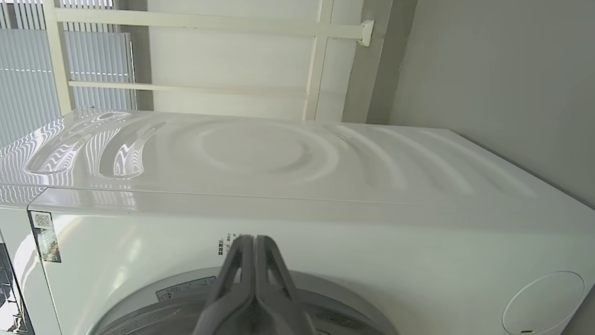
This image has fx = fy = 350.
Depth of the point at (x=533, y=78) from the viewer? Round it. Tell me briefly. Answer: 62 centimeters.
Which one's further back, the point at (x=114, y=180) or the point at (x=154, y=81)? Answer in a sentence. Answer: The point at (x=154, y=81), it's more distant.
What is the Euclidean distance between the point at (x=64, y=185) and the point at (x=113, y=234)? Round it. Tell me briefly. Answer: Best guess: 11 centimeters.
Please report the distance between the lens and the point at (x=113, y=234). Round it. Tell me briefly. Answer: 34 centimeters.
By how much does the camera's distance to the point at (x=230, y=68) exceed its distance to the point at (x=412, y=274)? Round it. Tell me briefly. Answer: by 84 centimeters
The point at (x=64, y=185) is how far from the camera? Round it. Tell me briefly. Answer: Roughly 38 centimeters from the viewpoint.
